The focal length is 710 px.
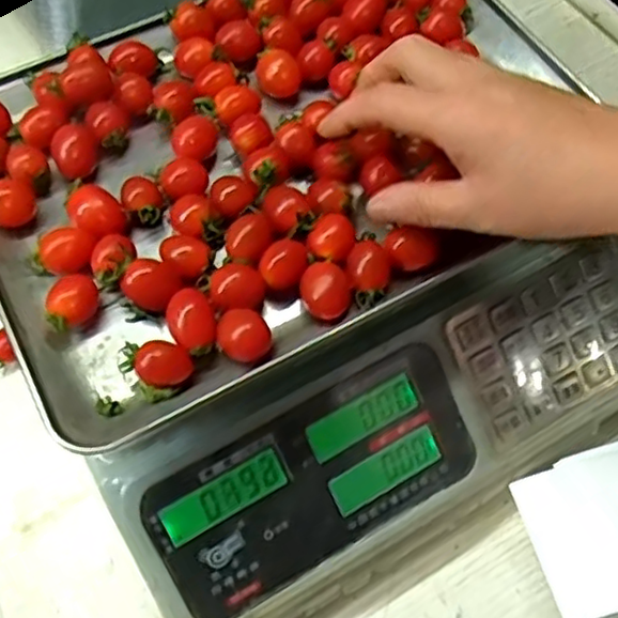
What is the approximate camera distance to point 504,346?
1.337 feet

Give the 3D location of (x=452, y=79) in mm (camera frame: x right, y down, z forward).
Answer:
(64, -103, 315)

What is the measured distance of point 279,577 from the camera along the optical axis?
14.78 inches

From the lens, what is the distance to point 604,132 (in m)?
0.29

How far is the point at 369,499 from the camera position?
1.275ft

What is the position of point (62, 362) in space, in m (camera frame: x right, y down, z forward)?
(-0.118, 0.026, 0.337)

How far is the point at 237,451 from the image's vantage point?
1.194 ft

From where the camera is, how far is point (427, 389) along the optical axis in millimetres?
395

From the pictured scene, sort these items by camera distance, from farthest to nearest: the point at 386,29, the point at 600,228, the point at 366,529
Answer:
the point at 386,29, the point at 366,529, the point at 600,228

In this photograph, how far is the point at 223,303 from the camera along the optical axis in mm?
341

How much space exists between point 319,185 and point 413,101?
0.238 ft

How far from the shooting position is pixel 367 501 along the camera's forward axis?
389 millimetres

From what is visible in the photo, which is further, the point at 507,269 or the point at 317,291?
the point at 507,269

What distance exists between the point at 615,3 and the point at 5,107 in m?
0.52

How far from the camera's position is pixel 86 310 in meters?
0.34

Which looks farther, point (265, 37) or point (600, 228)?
point (265, 37)

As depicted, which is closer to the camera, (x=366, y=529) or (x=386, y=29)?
(x=366, y=529)

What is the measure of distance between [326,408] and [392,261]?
0.09 meters

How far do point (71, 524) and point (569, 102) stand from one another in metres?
0.36

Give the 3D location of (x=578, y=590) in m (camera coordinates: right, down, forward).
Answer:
(0.139, 0.145, 0.369)

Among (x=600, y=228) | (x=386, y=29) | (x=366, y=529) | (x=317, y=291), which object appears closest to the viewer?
(x=600, y=228)

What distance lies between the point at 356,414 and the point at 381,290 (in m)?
0.08

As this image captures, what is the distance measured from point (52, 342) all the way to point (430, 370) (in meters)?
0.20
